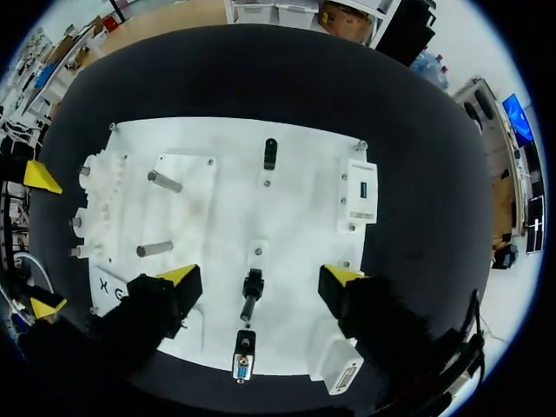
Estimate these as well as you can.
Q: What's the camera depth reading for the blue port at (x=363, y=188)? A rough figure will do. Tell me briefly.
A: Approximately 13 centimetres.
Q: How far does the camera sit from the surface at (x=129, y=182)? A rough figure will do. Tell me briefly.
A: 15 centimetres or so.
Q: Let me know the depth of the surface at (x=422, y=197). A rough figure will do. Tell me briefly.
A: Roughly 16 centimetres.
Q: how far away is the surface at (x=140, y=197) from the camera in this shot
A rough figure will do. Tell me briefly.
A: It's roughly 15 centimetres from the lens.
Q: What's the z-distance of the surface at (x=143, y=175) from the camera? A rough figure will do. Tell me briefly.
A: Looks like 15 centimetres.
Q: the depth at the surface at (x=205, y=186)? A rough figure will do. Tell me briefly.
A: The camera is 15 centimetres from the surface at (x=205, y=186).
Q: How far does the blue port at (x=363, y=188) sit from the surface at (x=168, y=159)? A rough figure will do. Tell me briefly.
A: I get 17 centimetres.
